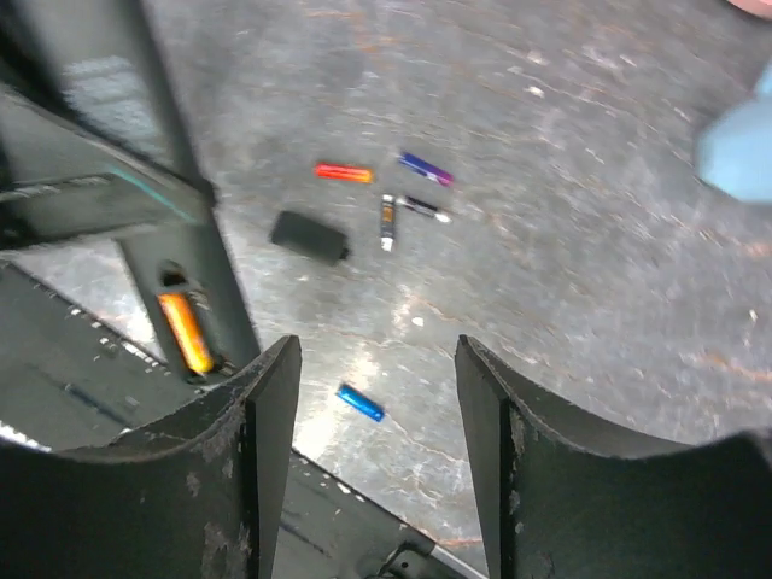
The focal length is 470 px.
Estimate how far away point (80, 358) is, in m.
0.38
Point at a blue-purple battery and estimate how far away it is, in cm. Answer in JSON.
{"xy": [411, 162], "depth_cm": 36.0}
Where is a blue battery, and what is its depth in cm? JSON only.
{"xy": [355, 398], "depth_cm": 38.8}
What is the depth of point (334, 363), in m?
0.39
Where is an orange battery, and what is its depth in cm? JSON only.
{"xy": [331, 171], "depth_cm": 35.9}
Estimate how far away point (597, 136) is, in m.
0.37
